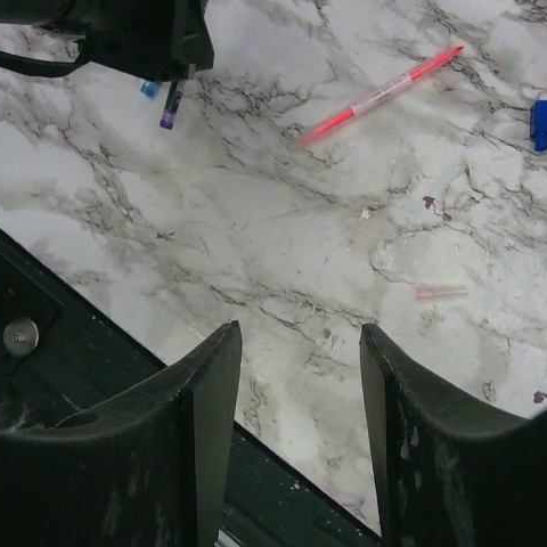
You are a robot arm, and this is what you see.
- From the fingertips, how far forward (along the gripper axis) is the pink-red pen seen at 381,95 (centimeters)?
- 23.0 cm along the approach axis.
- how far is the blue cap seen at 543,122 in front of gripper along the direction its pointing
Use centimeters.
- Estimated 19.5 cm.
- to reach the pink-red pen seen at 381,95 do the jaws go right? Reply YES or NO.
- YES
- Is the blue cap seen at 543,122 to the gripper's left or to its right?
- The blue cap seen at 543,122? right.
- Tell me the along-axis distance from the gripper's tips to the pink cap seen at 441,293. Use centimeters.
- It's 10.9 cm.
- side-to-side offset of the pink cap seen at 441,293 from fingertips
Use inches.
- Probably 3.6 in to the right.
